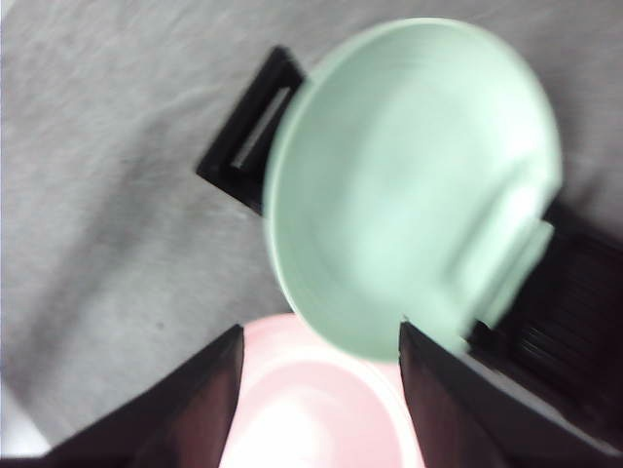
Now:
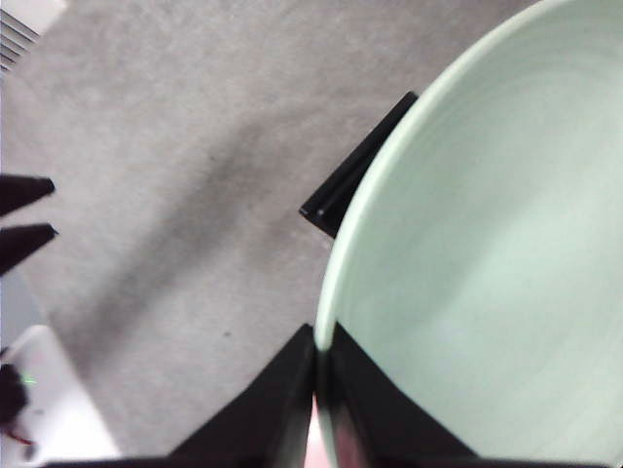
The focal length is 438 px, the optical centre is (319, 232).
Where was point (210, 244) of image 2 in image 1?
[133, 242]
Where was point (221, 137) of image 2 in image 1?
[131, 141]
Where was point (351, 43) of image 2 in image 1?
[238, 32]
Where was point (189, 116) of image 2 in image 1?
[99, 129]
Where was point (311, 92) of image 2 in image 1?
[208, 82]
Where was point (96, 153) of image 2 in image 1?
[15, 183]
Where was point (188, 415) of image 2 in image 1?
hidden
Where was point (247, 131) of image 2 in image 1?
[155, 129]
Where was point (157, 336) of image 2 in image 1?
[92, 344]
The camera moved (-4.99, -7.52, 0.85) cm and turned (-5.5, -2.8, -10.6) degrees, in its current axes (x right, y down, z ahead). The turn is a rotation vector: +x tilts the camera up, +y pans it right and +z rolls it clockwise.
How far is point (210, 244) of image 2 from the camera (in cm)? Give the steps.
Same point in image 1: (133, 242)
Lens distortion: small
With the camera's turn undone = (133, 242) rotated by (5.5, 2.8, 10.6) degrees = (162, 168)
Parallax in y = 168 - 244 = -76 px
Pixels from centre = 168 - 232 = -64 px
Depth = (focal length * move down - pixels from centre * move ahead) / parallax = (438 * (-7.52) - (-64) * 0.85) / (-76) = (-3293.76 - (-54.4)) / (-76) = -3239.36 / (-76) = 42.6 cm
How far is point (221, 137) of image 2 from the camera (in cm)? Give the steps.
Same point in image 1: (131, 141)
Lens distortion: small
With the camera's turn undone = (131, 141) rotated by (5.5, 2.8, 10.6) degrees = (175, 67)
Parallax in y = 67 - 137 = -70 px
Pixels from centre = 67 - 232 = -165 px
Depth = (focal length * move down - pixels from centre * move ahead) / parallax = (438 * (-7.52) - (-165) * 0.85) / (-70) = (-3293.76 - (-140.25)) / (-70) = -3153.51 / (-70) = 45.1 cm
